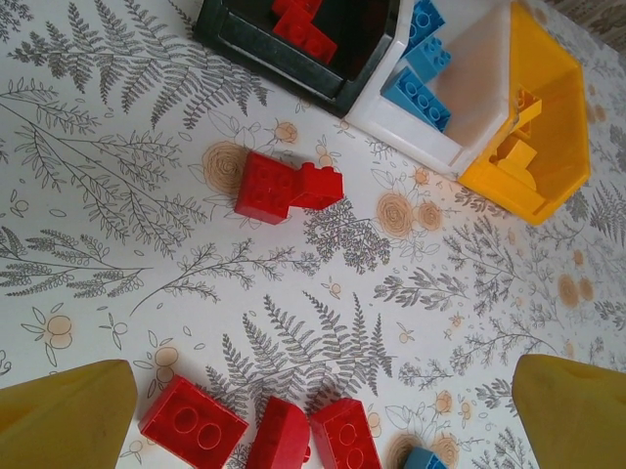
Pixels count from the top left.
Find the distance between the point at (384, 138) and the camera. Around 306mm
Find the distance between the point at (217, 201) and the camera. Around 258mm
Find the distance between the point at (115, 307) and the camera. Around 215mm
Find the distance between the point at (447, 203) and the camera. Around 370mm
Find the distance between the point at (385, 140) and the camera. Around 308mm
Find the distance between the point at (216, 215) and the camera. Around 255mm
